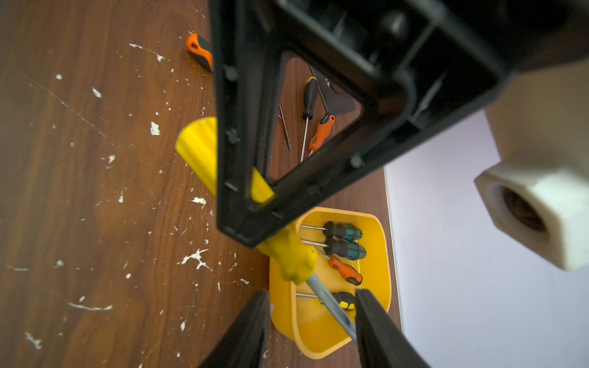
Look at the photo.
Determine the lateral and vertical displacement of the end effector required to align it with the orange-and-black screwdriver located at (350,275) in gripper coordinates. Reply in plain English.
Move the gripper 7.8 centimeters to the right and 21.8 centimeters down.
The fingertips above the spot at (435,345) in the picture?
Yes.
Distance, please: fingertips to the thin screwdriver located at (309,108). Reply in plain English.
That's about 38.7 centimeters.
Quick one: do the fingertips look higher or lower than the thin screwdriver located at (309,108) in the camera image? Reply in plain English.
The fingertips are lower in the camera image.
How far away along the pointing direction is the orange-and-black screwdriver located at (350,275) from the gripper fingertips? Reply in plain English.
20.9 centimeters along the approach axis.
